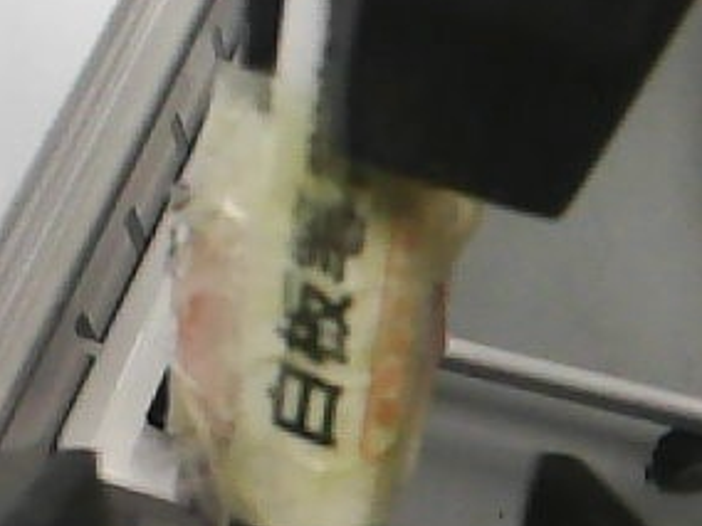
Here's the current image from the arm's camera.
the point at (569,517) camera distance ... 4.5 inches
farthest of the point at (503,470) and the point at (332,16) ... the point at (503,470)
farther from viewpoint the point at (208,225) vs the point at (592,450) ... the point at (592,450)
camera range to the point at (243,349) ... 4.6 inches
